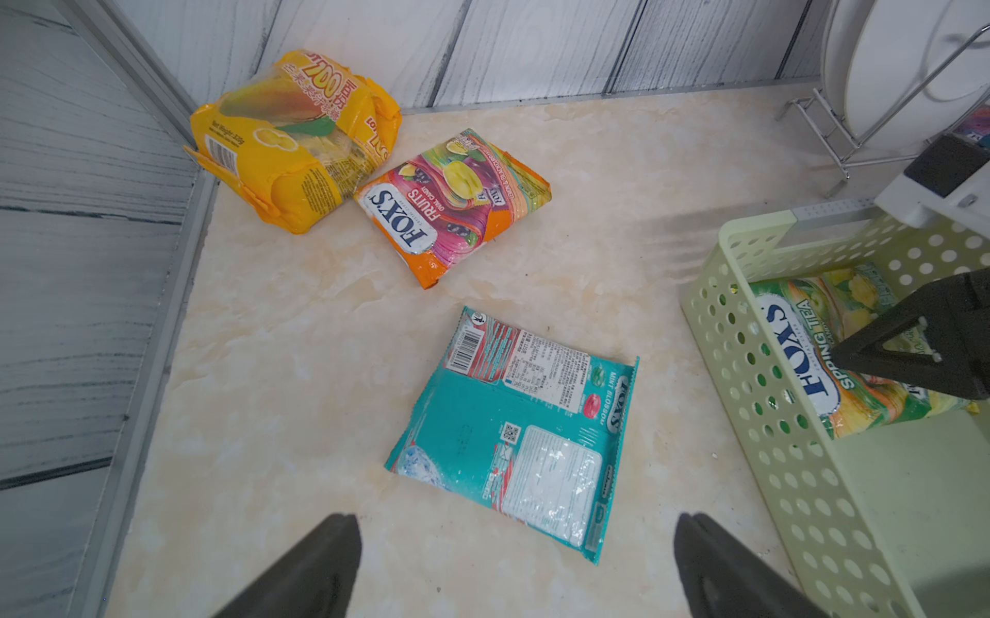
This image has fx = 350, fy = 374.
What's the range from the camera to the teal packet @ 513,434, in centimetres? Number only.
25
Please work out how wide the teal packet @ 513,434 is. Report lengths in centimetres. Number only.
15
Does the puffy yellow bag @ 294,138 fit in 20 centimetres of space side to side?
yes
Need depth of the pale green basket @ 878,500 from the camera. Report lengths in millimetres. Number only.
244
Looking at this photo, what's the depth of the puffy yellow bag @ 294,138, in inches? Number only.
12
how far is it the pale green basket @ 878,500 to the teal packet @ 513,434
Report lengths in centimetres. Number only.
26
